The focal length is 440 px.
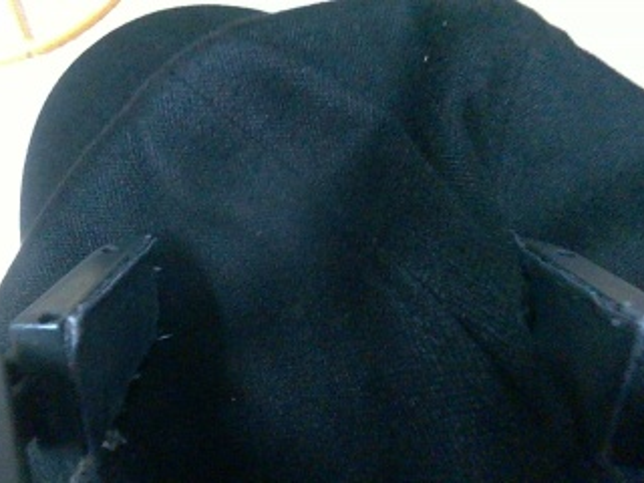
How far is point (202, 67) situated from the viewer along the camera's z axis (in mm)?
109

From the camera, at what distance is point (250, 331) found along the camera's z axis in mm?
100

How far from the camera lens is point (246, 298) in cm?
10.2

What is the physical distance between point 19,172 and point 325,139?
0.424 ft

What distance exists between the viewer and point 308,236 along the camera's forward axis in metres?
0.10

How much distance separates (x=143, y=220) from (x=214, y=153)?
0.079 feet

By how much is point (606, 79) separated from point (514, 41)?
33mm

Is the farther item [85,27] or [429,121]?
[85,27]

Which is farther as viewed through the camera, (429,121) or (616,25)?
(616,25)

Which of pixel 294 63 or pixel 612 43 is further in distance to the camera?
pixel 612 43

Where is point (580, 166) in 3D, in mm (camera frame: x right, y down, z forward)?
(78, -23, 139)

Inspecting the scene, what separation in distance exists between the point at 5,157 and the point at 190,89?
0.11 m

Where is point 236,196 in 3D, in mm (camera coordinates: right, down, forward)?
(-22, -11, 108)

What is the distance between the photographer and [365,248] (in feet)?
0.33

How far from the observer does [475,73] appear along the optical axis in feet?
0.46

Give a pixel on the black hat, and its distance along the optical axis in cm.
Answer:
[331, 182], 10.8 cm

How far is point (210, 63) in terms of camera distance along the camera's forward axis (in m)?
0.11

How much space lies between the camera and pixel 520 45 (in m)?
0.15
